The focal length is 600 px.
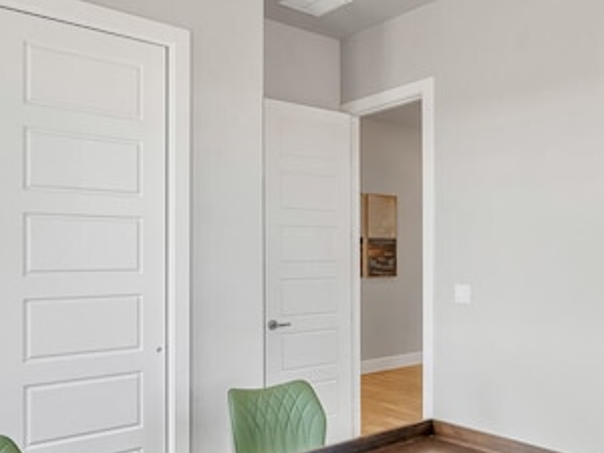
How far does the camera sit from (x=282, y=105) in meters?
3.83

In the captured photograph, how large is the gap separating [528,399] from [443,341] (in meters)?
0.63

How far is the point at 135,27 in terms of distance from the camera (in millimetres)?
2930

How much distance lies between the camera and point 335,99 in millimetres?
4497

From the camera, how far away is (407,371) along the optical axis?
655 cm

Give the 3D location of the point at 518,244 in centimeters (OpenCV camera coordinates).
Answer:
(120, 10, 322)

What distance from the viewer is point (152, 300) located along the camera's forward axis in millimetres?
2942

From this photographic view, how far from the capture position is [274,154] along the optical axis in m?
3.79

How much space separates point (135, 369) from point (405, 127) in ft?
16.1

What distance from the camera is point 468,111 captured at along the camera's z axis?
140 inches

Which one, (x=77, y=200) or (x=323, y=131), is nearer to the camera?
(x=77, y=200)

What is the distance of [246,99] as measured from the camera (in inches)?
129

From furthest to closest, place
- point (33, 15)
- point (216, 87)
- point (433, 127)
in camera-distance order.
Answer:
point (433, 127), point (216, 87), point (33, 15)

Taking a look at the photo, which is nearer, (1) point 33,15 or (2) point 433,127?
(1) point 33,15

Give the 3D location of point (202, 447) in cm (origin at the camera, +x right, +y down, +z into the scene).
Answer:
(-49, 112, 304)

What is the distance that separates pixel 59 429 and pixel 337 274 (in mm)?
1948

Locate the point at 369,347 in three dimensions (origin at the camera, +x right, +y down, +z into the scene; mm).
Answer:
(769, 1348, 6596)

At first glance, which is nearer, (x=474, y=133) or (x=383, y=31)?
(x=474, y=133)

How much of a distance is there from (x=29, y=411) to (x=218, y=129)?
1.57 metres

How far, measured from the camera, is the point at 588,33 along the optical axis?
9.74 feet

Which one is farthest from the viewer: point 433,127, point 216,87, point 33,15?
point 433,127

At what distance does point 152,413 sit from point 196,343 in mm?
386

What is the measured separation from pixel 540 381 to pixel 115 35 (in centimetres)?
272
